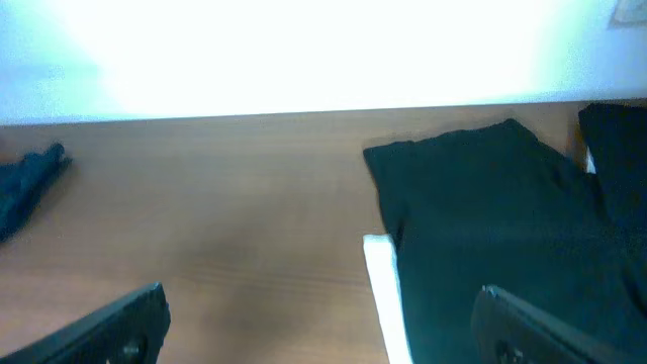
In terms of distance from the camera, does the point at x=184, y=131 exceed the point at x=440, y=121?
yes
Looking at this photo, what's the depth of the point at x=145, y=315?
around 8.3 centimetres
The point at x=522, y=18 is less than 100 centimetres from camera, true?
yes
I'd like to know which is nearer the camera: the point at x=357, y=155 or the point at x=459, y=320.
the point at x=459, y=320
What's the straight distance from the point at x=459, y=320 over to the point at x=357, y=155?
around 31.4 centimetres
